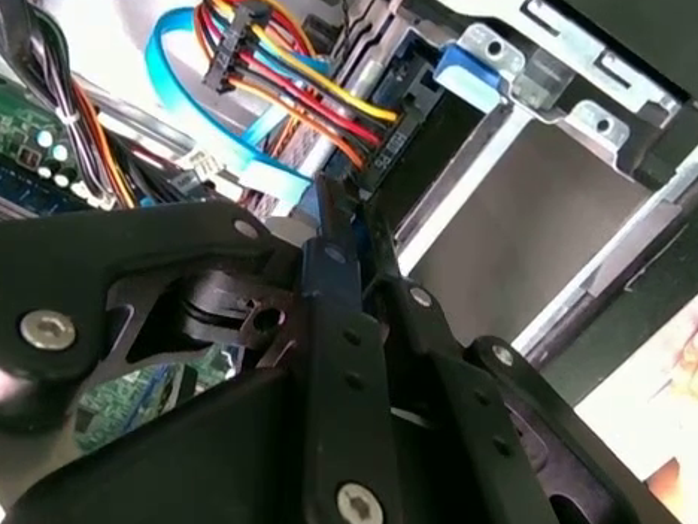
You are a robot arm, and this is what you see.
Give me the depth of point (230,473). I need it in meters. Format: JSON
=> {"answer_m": 0.068}
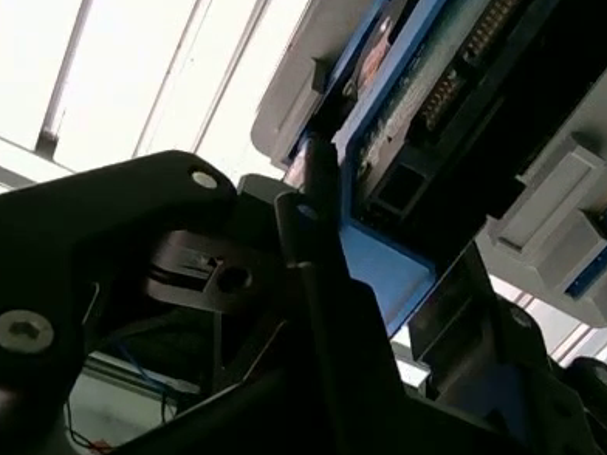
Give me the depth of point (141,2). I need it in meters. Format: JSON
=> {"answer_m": 0.249}
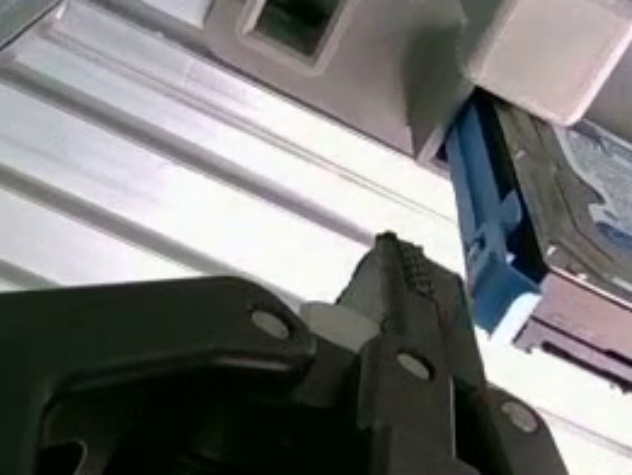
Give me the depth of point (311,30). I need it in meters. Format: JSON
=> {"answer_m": 0.317}
